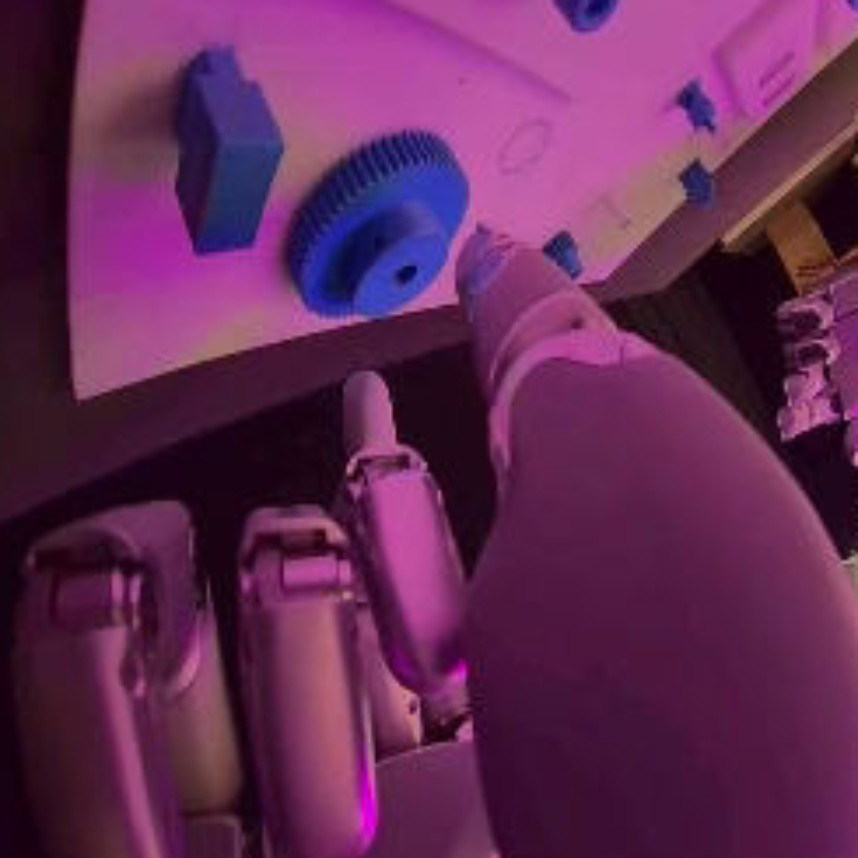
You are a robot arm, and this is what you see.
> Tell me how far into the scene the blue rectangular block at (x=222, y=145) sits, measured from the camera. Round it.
6 cm from the camera.
